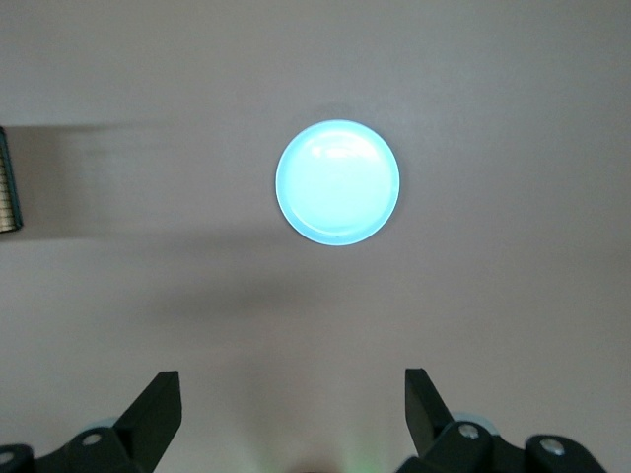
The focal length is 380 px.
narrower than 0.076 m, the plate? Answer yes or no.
no
